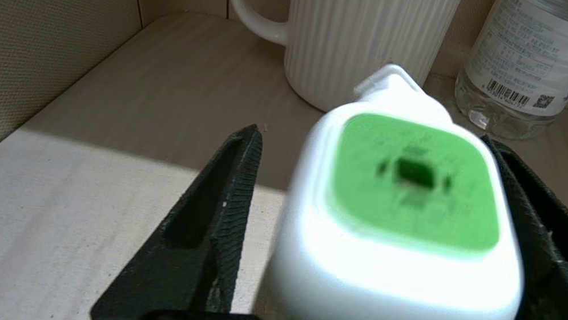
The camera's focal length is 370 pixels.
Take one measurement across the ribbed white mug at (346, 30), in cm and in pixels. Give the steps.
Actual span ≈ 12.3 cm
Edges: (250, 30), (446, 30)
Span in pixels = 446 - 250 = 196 px
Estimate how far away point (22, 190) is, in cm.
15.9
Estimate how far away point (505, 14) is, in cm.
21.4
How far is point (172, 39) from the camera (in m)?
0.27
